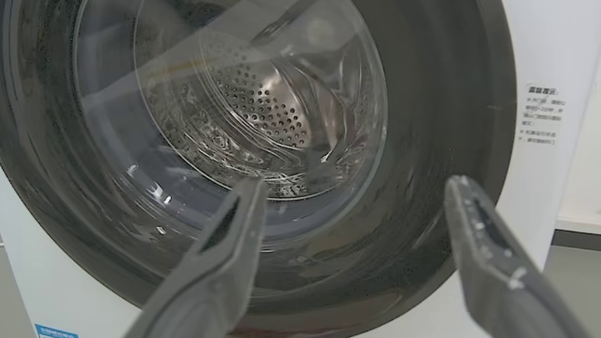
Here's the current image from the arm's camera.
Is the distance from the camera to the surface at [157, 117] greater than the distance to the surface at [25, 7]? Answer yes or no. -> yes
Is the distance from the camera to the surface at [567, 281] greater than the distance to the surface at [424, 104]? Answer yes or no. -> yes
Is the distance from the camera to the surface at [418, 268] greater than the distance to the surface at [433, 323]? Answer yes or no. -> no
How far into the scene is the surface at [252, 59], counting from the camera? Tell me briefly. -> Roughly 0.445 m from the viewpoint.
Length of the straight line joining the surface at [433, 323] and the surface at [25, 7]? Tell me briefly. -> roughly 0.485 m
